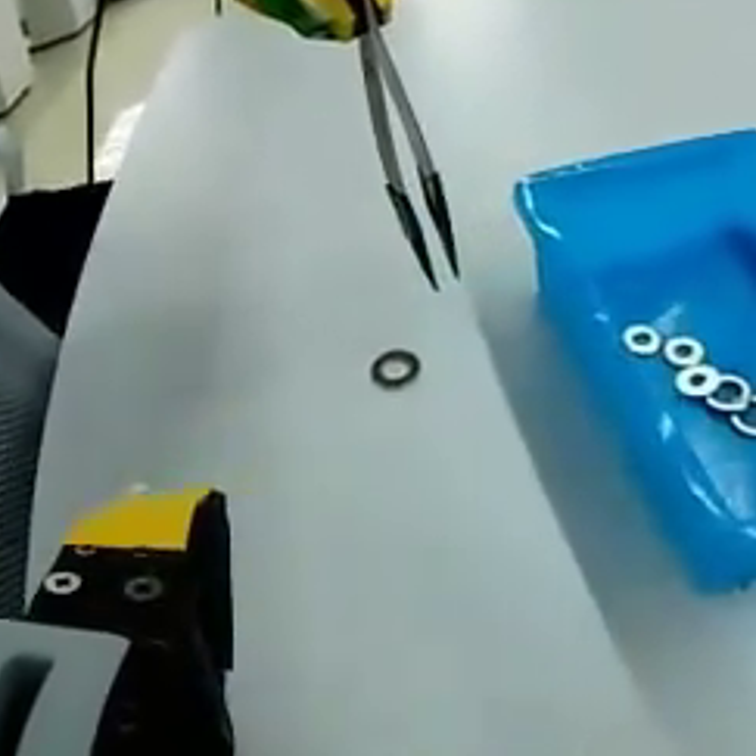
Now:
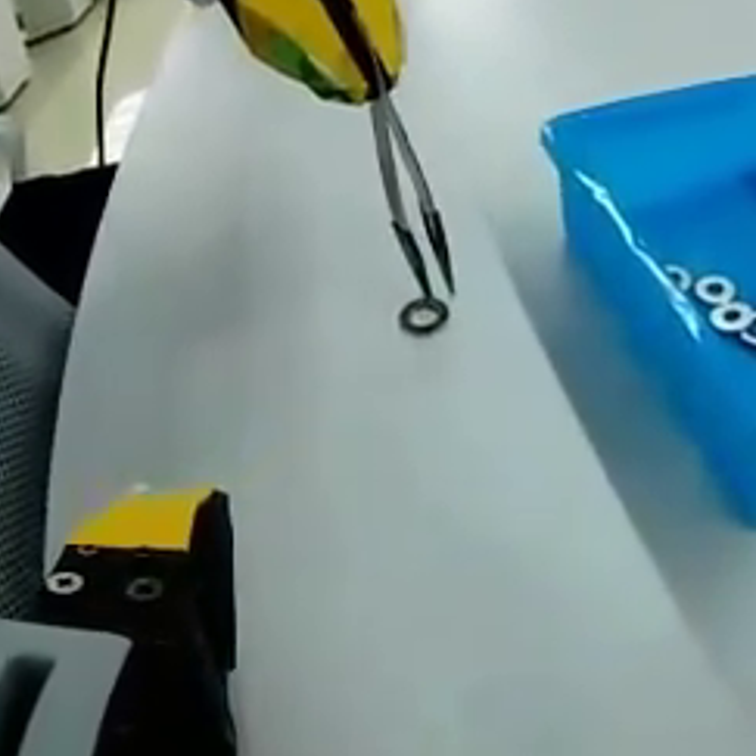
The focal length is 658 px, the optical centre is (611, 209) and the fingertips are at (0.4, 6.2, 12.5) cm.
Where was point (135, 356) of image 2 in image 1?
[120, 391]
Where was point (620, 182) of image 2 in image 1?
[594, 242]
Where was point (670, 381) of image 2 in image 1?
[631, 447]
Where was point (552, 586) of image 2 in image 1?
[511, 642]
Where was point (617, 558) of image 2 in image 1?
[576, 618]
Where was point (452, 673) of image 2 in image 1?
[417, 717]
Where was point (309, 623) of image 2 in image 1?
[284, 661]
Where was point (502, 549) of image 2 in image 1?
[463, 603]
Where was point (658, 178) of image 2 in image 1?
[633, 238]
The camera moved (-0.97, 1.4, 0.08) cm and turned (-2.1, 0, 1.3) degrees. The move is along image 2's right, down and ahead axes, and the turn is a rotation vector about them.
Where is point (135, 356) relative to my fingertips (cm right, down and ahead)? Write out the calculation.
Same point in image 1: (120, 391)
Lens distortion: too large to triangulate
Depth by eye ~ 21.5 cm
Right of the camera ~ -19.7 cm
Down from the camera ~ 6.1 cm
Offset = (right, down, depth) - fingertips = (-19.7, 6.1, 21.5) - (0.4, 6.2, 12.5) = (-20.1, -0.1, 9.0) cm
Between the fingers? no
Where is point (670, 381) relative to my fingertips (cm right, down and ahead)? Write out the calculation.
Same point in image 1: (631, 447)
Lens distortion: too large to triangulate
Depth by eye ~ 20.4 cm
Right of the camera ~ 1.9 cm
Down from the camera ~ 5.5 cm
Offset = (right, down, depth) - fingertips = (1.9, 5.5, 20.4) - (0.4, 6.2, 12.5) = (1.5, -0.7, 7.9) cm
Between the fingers? no
